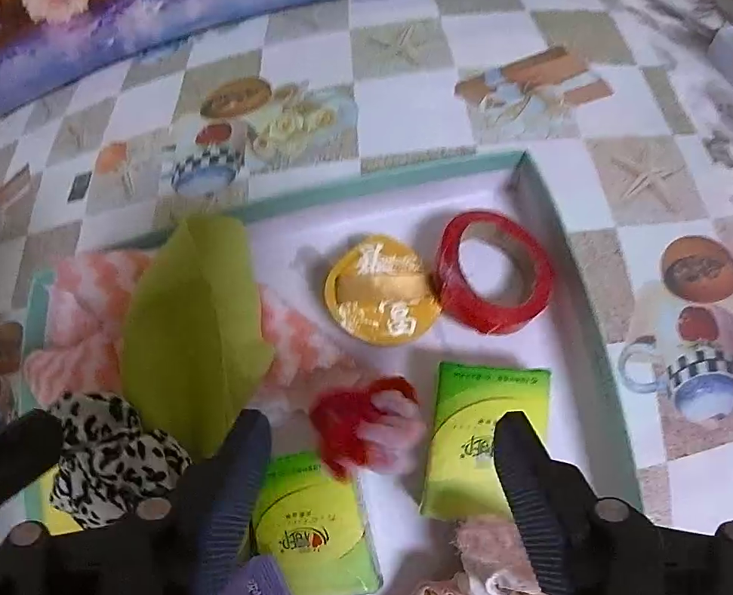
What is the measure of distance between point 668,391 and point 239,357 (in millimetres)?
196

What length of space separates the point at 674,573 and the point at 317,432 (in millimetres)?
148

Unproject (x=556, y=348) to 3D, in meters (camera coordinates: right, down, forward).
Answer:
(0.087, 0.023, 0.200)

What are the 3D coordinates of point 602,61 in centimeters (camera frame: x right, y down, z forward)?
(16.0, -16.1, 25.7)

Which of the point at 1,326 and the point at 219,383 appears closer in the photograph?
the point at 219,383

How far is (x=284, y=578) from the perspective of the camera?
15.8 centimetres

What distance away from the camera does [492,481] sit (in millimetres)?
163

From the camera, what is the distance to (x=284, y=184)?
0.846 feet

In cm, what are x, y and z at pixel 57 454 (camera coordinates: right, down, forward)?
(-9.6, 4.9, 11.5)

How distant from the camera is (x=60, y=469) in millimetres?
139

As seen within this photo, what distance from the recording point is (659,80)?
247 millimetres

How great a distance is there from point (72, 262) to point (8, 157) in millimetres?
299

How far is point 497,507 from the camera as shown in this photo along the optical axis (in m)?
0.16

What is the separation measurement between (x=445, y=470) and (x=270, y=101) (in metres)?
0.25

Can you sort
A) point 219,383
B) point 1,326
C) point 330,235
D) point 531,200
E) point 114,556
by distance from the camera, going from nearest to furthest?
1. point 114,556
2. point 219,383
3. point 531,200
4. point 330,235
5. point 1,326

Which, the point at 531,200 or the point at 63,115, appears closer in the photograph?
the point at 531,200

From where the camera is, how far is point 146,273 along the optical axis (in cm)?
16.5

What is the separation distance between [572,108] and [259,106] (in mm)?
201

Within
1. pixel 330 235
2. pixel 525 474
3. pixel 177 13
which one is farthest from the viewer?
pixel 177 13

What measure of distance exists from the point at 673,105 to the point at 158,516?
0.34 m

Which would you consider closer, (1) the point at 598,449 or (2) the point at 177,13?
(1) the point at 598,449

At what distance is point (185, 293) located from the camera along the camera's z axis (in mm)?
165

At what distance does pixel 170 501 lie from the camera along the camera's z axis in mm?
78
